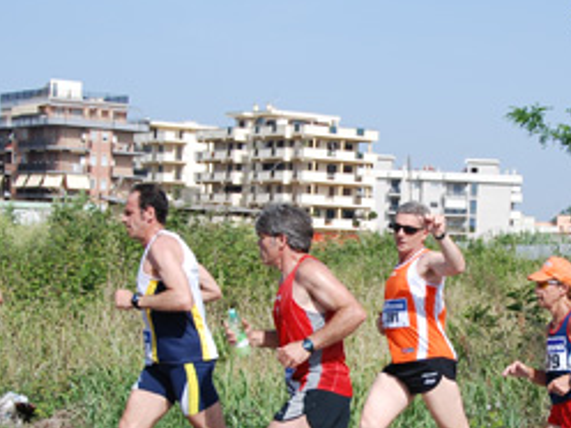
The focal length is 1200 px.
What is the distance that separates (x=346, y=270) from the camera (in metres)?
18.8

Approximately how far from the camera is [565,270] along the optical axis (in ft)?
22.5

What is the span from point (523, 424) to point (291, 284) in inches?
173

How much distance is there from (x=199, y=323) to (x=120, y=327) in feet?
15.8

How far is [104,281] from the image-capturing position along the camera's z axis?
47.4 feet

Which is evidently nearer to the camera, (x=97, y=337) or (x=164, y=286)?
(x=164, y=286)

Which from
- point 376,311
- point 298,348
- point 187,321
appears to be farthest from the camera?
point 376,311

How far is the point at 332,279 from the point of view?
6.24 metres

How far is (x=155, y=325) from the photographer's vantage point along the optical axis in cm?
713

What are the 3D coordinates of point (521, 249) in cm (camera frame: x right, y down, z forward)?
(588, 87, 2966)

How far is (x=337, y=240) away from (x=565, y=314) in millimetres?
17368

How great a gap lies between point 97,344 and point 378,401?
429cm

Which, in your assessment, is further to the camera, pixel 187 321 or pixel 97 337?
pixel 97 337

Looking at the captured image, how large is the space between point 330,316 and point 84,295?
7908 mm

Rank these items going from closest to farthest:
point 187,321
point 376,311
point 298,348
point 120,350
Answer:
1. point 298,348
2. point 187,321
3. point 120,350
4. point 376,311

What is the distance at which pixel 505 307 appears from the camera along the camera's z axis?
13.9 metres

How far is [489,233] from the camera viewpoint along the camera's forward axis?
108 ft

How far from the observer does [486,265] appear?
21.3 m

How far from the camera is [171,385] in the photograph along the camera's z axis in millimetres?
7122

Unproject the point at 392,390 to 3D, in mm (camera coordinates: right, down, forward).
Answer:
(672, 1113, 7545)

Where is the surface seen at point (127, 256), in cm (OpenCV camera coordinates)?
(-191, 53, 1509)

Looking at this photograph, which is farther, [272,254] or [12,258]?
[12,258]

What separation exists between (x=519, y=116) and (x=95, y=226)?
237 inches
